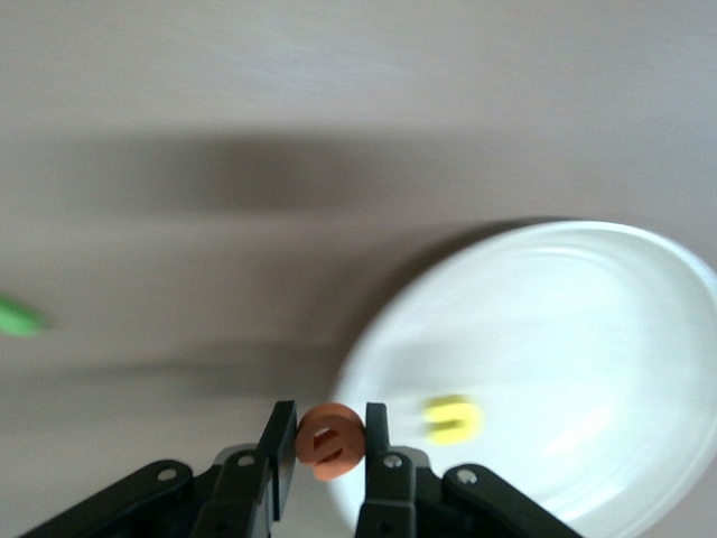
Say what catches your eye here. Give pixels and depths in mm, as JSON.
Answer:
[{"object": "round beige plate", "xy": [560, 370], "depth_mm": 220}]

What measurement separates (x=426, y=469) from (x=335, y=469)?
0.125 feet

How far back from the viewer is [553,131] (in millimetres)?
184

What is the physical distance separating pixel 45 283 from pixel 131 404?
0.215ft

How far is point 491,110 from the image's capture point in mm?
178

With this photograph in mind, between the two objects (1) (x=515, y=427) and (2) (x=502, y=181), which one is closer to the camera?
(2) (x=502, y=181)

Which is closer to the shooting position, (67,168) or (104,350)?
(67,168)

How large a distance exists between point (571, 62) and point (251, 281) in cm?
16.2

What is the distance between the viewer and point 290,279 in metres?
0.190

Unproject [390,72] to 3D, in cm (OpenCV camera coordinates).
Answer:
(1.1, -7.8, 16.9)

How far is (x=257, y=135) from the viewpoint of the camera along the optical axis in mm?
170

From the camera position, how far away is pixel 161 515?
0.101 meters

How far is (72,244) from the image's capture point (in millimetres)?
174

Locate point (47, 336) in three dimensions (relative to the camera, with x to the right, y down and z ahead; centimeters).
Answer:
(-13.5, 2.8, 18.4)

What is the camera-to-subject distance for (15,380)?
0.620ft

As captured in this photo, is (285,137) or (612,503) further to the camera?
(612,503)

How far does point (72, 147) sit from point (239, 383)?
12.0 cm

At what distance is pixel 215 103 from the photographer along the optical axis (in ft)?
0.539
